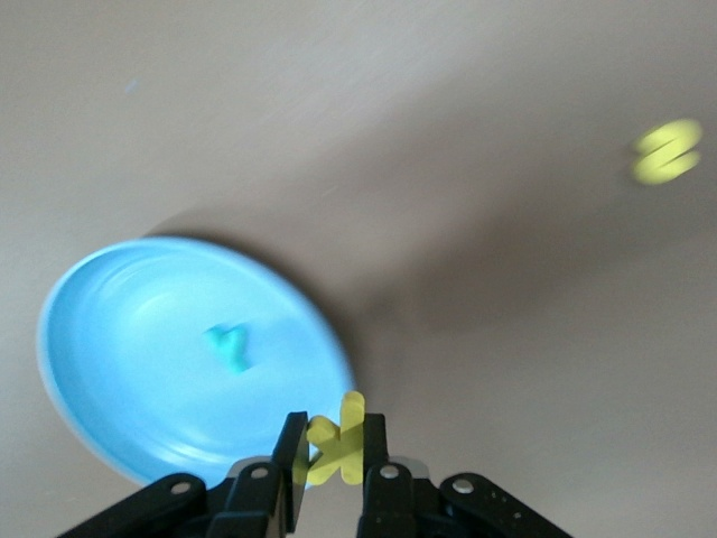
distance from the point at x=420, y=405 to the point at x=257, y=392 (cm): 10.6
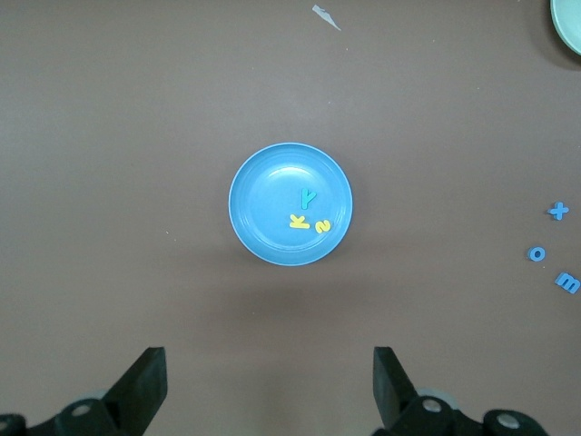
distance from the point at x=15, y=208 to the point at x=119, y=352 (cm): 30.5
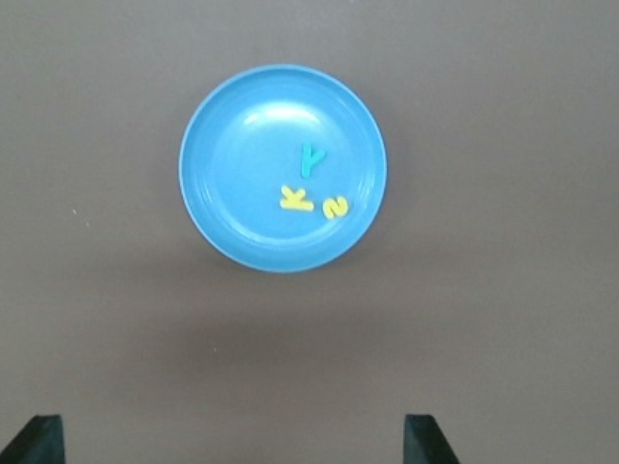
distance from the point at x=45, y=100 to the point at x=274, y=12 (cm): 24.0
